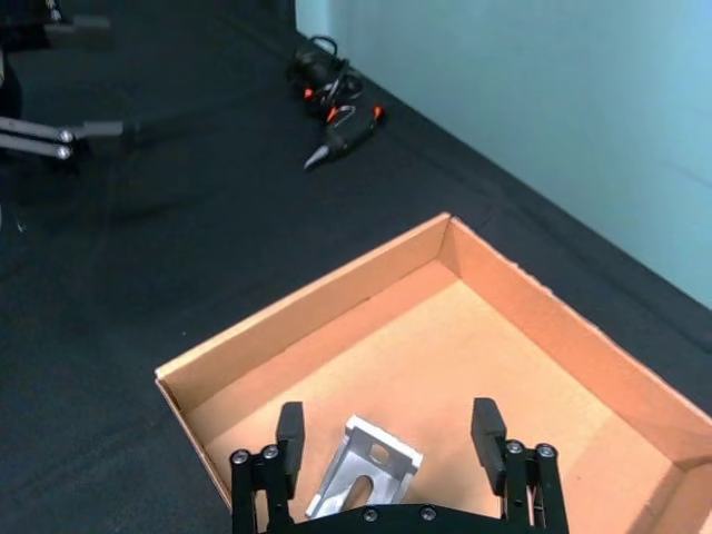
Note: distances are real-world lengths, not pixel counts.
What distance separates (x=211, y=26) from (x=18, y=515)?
550 millimetres

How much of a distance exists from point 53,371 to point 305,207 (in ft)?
0.640

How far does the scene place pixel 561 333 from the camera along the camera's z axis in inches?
10.18

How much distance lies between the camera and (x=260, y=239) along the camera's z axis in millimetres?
317

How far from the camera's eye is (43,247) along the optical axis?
0.293 meters

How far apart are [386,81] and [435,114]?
14.4 centimetres

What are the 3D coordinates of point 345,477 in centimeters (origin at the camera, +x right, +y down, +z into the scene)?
(-0.5, 10.2, 21.1)

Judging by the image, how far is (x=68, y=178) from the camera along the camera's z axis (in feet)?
1.117

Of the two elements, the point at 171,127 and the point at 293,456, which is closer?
the point at 293,456

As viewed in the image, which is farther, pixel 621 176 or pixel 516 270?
pixel 621 176

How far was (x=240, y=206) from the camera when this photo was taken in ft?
1.108

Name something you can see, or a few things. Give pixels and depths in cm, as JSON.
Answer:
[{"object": "silver angle iron", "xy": [366, 475], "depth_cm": 21.2}, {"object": "box floor", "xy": [478, 356], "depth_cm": 26.8}]

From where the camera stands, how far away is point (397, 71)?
848 millimetres

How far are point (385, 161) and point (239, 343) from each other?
0.233m

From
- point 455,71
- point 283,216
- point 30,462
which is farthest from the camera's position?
point 455,71

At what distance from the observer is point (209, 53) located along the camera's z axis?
1.642 ft

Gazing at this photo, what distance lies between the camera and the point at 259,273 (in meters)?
0.297

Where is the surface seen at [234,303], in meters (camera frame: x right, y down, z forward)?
(-0.077, 0.022, 0.279)
